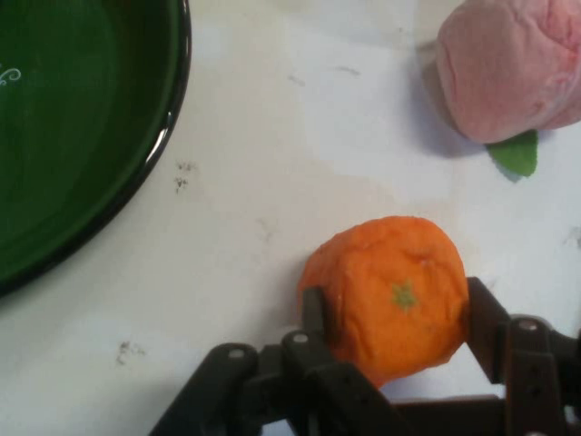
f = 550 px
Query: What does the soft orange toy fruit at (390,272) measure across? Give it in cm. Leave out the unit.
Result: 4.6
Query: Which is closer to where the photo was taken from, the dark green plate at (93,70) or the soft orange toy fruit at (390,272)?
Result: soft orange toy fruit
